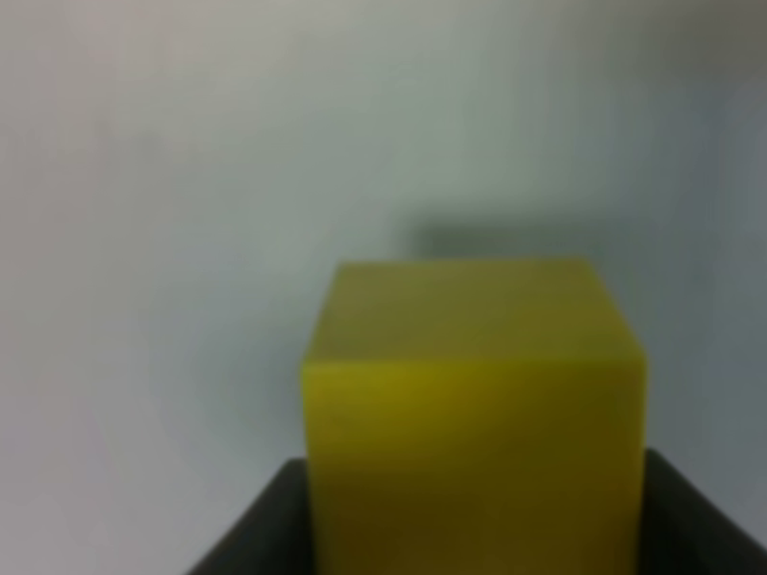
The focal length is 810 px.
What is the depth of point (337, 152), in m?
0.136
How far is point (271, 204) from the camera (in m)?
0.140
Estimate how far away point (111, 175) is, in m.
0.138
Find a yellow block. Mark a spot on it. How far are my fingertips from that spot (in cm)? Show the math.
Where the fingertips would meet: at (461, 502), depth ≈ 12.0 cm
Yellow block: at (474, 388), depth ≈ 9.7 cm
Forward = object depth - fingertip depth = 9.7 - 12.0 = -2.3 cm
Right of the fingertips ≈ 0.1 cm
Down from the fingertips ≈ -1.9 cm
Straight-line distance = √(forward² + right² + down²) = √((-2.3)² + 0.1² + (-1.9)²) = 3.0 cm
